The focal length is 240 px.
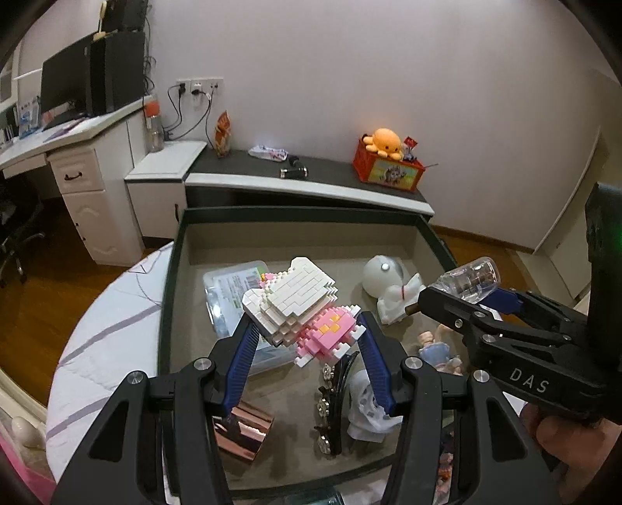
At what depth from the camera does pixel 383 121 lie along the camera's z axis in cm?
109.3

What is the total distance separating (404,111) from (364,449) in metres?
1.388

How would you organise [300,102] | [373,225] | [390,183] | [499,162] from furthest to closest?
[499,162], [390,183], [300,102], [373,225]

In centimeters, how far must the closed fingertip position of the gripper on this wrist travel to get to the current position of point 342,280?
13.2

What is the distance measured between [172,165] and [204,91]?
411 millimetres

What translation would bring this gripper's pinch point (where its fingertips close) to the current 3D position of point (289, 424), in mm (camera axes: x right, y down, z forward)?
(-12, 92, 17)

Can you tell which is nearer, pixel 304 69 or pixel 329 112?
pixel 304 69

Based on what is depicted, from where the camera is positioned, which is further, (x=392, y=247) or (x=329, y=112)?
(x=329, y=112)

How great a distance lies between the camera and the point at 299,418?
6.00 inches

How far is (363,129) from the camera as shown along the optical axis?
3.692ft

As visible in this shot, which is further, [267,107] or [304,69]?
[267,107]

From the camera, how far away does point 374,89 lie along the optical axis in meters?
0.959

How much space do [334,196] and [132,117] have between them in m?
0.987

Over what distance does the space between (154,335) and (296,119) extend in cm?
117.2

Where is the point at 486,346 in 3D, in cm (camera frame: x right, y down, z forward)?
(7.8, 3.9, 7.6)

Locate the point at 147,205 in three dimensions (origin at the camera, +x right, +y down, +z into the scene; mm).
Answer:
(-716, -230, 904)

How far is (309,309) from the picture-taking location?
0.099m

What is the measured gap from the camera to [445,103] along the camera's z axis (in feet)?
3.228

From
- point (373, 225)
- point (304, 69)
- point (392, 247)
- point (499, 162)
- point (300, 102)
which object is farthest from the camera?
point (499, 162)

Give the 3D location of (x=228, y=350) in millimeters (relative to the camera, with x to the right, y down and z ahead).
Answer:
(-29, 36, 83)

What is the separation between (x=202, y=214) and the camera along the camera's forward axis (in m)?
0.215

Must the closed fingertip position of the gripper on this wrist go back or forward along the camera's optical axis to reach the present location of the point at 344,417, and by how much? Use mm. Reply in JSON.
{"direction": "forward", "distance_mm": 25}

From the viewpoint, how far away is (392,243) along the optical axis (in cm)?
30.1

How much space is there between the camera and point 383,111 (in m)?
1.048

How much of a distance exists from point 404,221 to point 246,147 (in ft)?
3.624

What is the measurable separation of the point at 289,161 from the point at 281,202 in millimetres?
255

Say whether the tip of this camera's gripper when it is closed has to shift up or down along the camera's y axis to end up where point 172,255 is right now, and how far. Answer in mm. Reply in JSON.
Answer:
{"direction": "up", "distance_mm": 35}
